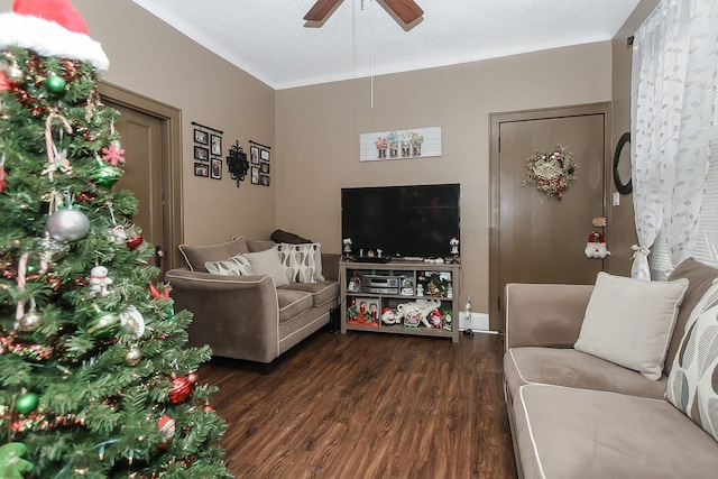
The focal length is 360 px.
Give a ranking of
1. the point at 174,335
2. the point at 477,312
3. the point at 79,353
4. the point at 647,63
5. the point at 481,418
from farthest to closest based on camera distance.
the point at 477,312
the point at 647,63
the point at 481,418
the point at 174,335
the point at 79,353

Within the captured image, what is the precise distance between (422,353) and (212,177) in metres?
2.46

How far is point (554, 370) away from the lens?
1.51 meters

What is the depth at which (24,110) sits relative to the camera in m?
0.91

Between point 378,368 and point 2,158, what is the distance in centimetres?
241

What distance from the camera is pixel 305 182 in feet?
13.9

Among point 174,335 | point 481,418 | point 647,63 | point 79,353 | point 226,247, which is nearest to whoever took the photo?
point 79,353

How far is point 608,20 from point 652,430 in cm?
330

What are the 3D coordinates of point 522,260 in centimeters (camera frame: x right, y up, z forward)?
(161, -21, 354)

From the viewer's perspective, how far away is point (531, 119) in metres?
3.45

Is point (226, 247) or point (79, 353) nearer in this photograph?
point (79, 353)

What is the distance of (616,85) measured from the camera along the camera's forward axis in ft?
10.3

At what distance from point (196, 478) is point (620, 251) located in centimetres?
334

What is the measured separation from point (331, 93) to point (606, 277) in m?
3.33

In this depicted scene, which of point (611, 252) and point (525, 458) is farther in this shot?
point (611, 252)

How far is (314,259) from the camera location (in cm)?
370

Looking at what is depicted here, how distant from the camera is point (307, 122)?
166 inches

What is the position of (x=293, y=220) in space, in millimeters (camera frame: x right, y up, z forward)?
(-783, 228, 4297)

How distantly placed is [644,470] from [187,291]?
2653 millimetres

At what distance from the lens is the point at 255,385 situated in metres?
2.43

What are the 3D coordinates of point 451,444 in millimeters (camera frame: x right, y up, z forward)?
(452, -1002, 1757)

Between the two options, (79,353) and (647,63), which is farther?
(647,63)

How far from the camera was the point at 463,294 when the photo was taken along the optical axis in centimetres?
370
